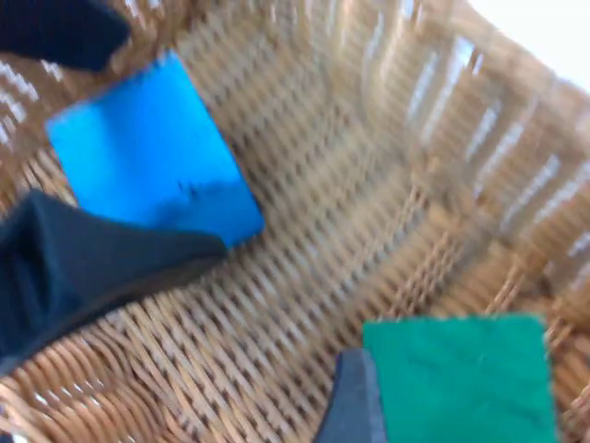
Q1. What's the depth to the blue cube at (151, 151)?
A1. The camera sees the blue cube at (151, 151) at a depth of 7.1 inches.

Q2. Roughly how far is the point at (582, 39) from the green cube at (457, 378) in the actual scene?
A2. The direct distance between the point at (582, 39) and the green cube at (457, 378) works out to 6.6 inches.

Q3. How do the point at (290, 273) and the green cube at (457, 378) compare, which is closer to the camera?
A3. Measured from the camera, the closer of the point at (290, 273) and the green cube at (457, 378) is the green cube at (457, 378).

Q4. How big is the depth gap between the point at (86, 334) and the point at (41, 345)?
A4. Along the optical axis, the point at (86, 334) is offset behind the point at (41, 345) by 4.3 inches.

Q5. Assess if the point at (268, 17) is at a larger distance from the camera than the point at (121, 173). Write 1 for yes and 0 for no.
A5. 1

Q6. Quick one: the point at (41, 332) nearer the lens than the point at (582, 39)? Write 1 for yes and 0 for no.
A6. 1

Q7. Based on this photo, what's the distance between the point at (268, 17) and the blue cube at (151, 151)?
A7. The direct distance between the point at (268, 17) and the blue cube at (151, 151) works out to 3.9 inches.

